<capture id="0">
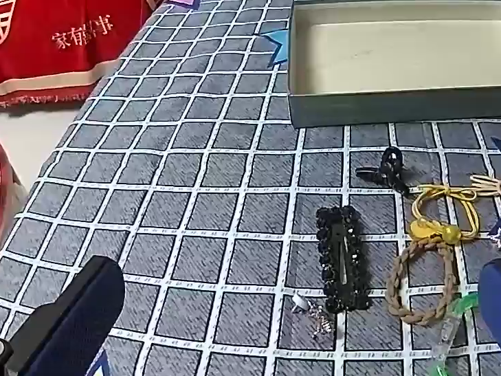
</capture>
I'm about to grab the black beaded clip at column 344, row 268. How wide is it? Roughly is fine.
Around 32 mm across.
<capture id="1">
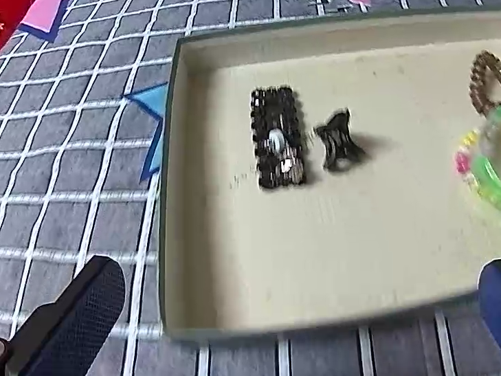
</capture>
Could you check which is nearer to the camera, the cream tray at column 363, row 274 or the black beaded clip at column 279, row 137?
The cream tray, it seems.
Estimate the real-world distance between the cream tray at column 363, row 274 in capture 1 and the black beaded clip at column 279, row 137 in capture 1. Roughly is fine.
That's roughly 91 mm.
